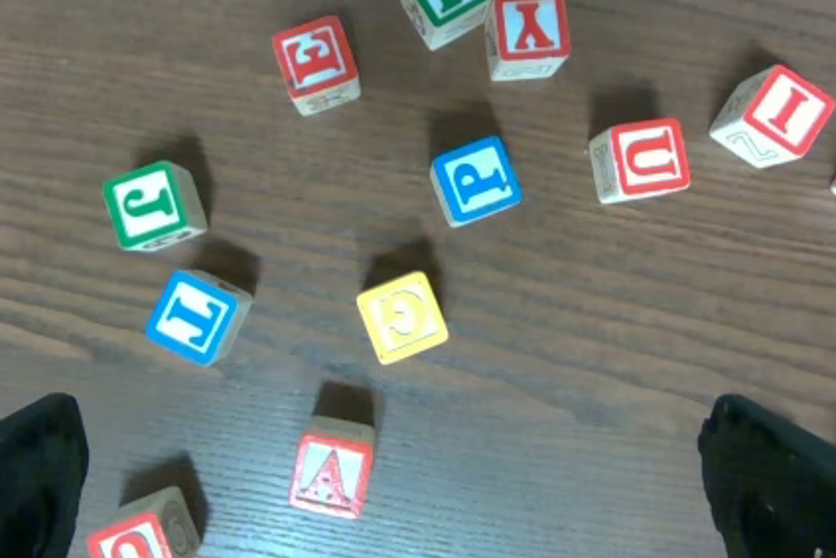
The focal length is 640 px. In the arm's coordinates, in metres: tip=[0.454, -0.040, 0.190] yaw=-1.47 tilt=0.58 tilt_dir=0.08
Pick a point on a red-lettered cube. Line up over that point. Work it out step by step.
Red-lettered cube: at (310, 46)
Where the gripper would land: (378, 338)
Gap right in the image: about -0.030 m
Gap up in the image: about 0.122 m
Image right, in the arm's axes = (cos(yaw), sin(yaw)) = (cos(-1.47), sin(-1.47)) = (0.101, -0.995)
Image up, in the arm's axes = (-sin(yaw), cos(yaw)) = (0.995, 0.101)
Move = gap right * image right + gap up * image up = -0.030 * (0.101, -0.995) + 0.122 * (0.995, 0.101) = (0.118, 0.042) m
Goal = tip + move = (0.454, -0.040) + (0.118, 0.042) = (0.572, 0.002) m
Length of the move = sqrt(0.118^2 + 0.042^2) = 0.125 m
Lined up already (within 0.02 m)? 0.125 >= 0.02, so no
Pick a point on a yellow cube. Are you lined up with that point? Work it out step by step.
Yellow cube: at (397, 304)
Where the gripper would land: (378, 338)
Gap right in the image: about 0.007 m
Gap up in the image: about 0.013 m
Image right, in the arm's axes = (cos(yaw), sin(yaw)) = (cos(-1.47), sin(-1.47)) = (0.101, -0.995)
Image up, in the arm's axes = (-sin(yaw), cos(yaw)) = (0.995, 0.101)
Move = gap right * image right + gap up * image up = 0.007 * (0.101, -0.995) + 0.013 * (0.995, 0.101) = (0.014, -0.006) m
Goal = tip + move = (0.454, -0.040) + (0.014, -0.006) = (0.468, -0.046) m
Length of the move = sqrt(0.014^2 + (-0.006)^2) = 0.015 m
Lined up (within 0.02 m)? 0.015 < 0.02, so yes
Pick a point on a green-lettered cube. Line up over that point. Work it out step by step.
Green-lettered cube: at (152, 194)
Where the gripper would land: (378, 338)
Gap right in the image: about -0.095 m
Gap up in the image: about 0.058 m
Image right, in the arm's axes = (cos(yaw), sin(yaw)) = (cos(-1.47), sin(-1.47)) = (0.101, -0.995)
Image up, in the arm's axes = (-sin(yaw), cos(yaw)) = (0.995, 0.101)
Move = gap right * image right + gap up * image up = -0.095 * (0.101, -0.995) + 0.058 * (0.995, 0.101) = (0.048, 0.100) m
Goal = tip + move = (0.454, -0.040) + (0.048, 0.100) = (0.502, 0.060) m
Length of the move = sqrt(0.048^2 + 0.100^2) = 0.111 m
Lined up already (within 0.02 m)? 0.111 >= 0.02, so no
